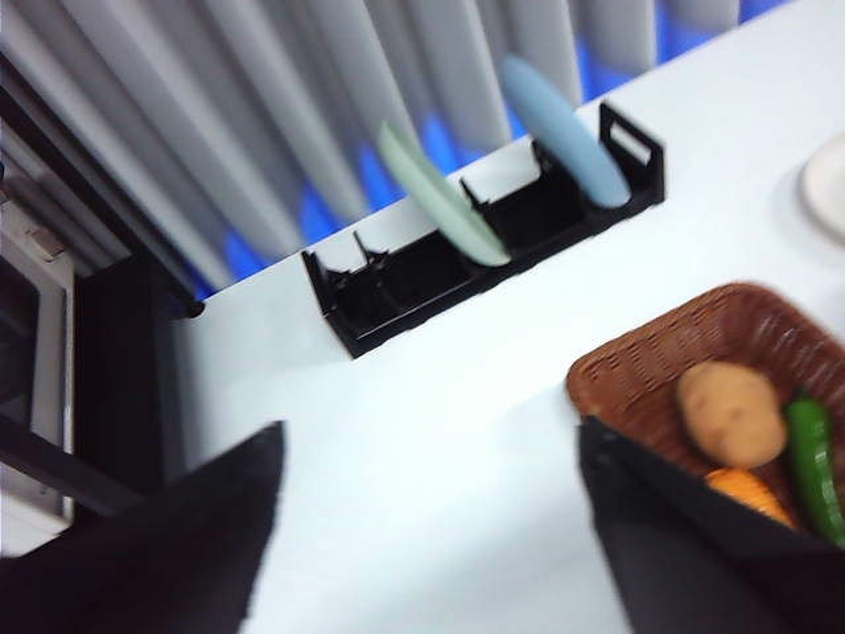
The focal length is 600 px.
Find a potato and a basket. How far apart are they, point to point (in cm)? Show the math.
Potato: pixel (729, 402), depth ~ 44.5 cm
Basket: pixel (621, 383), depth ~ 53.3 cm
Gap across the image ~ 5.2 cm
Depth gap = 53.3 - 44.5 = 8.8 cm
Distance = sqrt(gap across the image**2 + depth gap**2) = sqrt(5.2**2 + 8.8**2) = 10.2 cm
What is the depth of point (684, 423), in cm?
47.5
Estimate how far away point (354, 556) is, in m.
0.538
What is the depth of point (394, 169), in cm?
57.8
